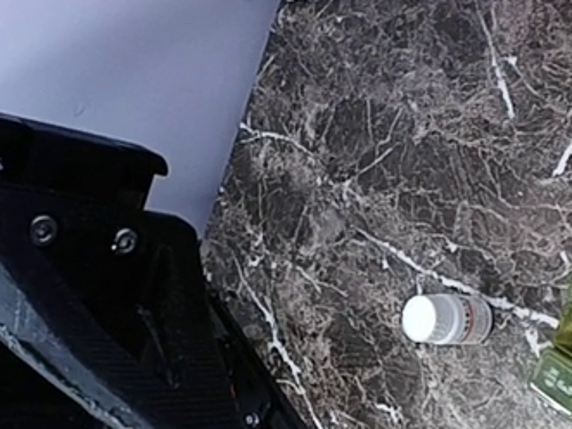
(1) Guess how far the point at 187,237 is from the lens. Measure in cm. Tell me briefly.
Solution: Along the camera's viewing axis, the point at 187,237 is 14.9 cm out.
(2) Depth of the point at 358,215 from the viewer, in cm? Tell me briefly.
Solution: Measured from the camera, the point at 358,215 is 51.3 cm away.
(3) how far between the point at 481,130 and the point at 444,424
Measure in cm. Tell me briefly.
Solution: The distance from the point at 481,130 to the point at 444,424 is 20.9 cm.
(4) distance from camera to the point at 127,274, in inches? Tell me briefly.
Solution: The camera is separated from the point at 127,274 by 5.5 in.
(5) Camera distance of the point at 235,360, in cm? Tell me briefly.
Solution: The range from the camera to the point at 235,360 is 63.3 cm.
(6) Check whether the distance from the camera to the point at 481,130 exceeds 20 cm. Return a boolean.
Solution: true
